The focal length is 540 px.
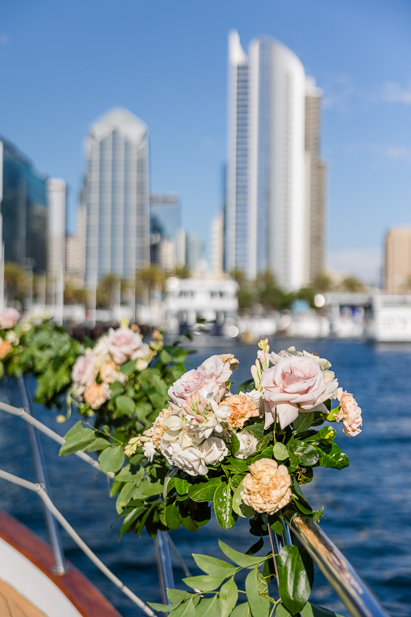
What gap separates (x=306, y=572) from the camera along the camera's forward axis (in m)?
0.91

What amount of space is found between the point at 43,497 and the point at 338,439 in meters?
11.3

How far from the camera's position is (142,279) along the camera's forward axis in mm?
69500

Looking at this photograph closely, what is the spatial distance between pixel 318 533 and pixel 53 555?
4.94ft

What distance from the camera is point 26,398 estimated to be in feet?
8.32

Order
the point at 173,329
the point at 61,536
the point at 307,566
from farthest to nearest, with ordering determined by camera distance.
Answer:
1. the point at 173,329
2. the point at 61,536
3. the point at 307,566

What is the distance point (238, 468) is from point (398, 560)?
6.66 m

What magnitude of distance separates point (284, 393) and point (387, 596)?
5.96 m

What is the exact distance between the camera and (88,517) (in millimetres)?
7332

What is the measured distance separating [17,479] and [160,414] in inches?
48.6

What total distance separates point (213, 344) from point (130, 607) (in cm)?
4236

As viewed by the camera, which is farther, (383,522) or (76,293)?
(76,293)

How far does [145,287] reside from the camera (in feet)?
237

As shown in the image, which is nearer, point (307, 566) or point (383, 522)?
point (307, 566)

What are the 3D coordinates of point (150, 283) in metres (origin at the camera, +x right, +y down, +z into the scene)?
(-7.02, -3.24, 69.38)

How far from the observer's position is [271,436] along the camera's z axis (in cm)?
100

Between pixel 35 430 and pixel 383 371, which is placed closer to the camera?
pixel 35 430

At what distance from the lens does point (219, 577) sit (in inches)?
38.0

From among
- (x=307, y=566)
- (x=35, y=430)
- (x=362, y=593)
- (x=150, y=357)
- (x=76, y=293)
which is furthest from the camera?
(x=76, y=293)

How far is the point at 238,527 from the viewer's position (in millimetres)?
7238

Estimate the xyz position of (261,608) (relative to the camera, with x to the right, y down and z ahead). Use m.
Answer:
(0.10, 0.52, 0.93)

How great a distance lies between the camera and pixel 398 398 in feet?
68.9

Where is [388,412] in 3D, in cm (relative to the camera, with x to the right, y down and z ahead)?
(604, 342, 1783)
